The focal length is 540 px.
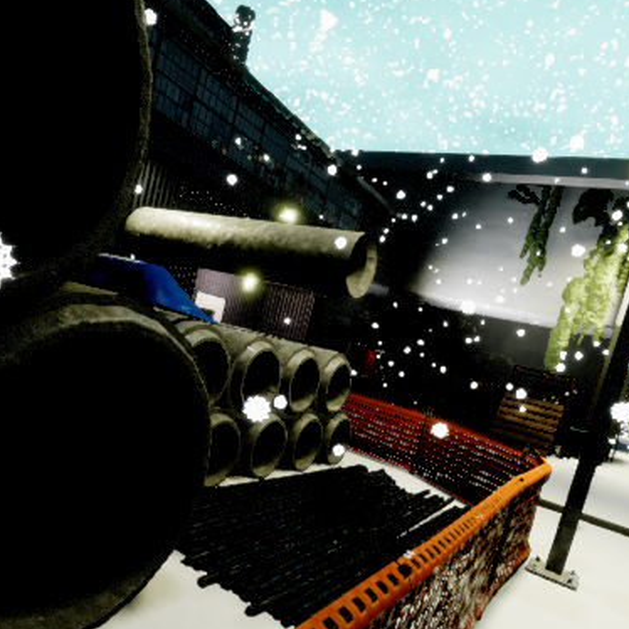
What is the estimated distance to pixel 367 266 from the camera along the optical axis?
9725mm

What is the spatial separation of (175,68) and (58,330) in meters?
11.3

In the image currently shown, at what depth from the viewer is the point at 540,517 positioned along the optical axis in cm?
897

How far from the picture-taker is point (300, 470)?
25.7 feet

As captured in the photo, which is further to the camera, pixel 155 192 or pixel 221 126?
pixel 221 126

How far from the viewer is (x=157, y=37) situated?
11671mm

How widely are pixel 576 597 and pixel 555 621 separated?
0.94 m

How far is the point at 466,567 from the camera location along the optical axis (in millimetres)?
3168

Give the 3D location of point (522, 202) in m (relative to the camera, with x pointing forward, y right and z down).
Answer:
(23.32, 8.25, -4.29)

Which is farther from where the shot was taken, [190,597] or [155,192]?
[155,192]

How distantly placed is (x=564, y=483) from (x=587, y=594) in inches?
288

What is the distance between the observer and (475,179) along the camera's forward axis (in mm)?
24218

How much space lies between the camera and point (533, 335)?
25957 mm

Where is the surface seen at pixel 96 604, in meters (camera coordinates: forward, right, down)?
(2.98, -1.34, 1.77)

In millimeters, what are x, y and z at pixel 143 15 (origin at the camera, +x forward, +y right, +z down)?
(2567, -775, -1306)

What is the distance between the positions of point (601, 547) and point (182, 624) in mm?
7210

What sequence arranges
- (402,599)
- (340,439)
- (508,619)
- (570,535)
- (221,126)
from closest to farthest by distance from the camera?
(402,599) < (508,619) < (570,535) < (340,439) < (221,126)

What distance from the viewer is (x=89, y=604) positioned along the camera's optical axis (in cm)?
298

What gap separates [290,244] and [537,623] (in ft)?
21.9

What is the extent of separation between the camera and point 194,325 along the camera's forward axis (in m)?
5.47

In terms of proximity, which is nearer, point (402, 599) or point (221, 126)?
point (402, 599)

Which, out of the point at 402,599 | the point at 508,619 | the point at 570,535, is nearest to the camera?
the point at 402,599

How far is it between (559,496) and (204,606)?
9140mm
